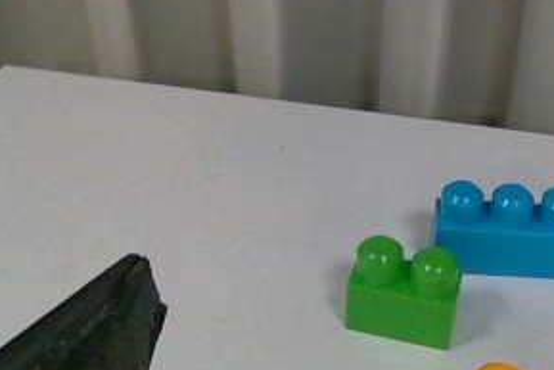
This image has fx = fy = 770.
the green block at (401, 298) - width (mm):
62
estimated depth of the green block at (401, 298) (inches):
17.1
